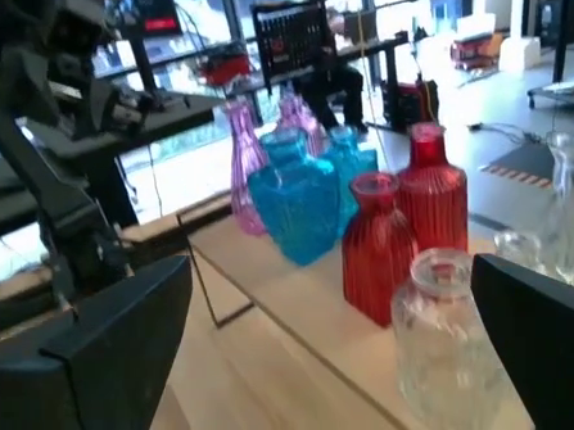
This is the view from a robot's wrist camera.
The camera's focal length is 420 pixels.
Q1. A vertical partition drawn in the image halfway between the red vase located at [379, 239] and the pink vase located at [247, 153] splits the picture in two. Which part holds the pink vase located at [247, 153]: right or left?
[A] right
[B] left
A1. [B]

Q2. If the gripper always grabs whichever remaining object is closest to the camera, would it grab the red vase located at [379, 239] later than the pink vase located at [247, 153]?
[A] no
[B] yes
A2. [A]

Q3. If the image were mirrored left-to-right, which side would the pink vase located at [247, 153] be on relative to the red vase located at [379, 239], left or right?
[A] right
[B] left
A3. [A]

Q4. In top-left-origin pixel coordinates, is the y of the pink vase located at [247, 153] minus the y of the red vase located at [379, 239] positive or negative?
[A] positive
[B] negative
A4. [B]

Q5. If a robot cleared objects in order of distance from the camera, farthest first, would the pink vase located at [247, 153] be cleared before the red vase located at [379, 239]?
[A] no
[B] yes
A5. [B]

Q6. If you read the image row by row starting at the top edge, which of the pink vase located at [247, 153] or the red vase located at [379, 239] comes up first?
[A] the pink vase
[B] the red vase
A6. [A]

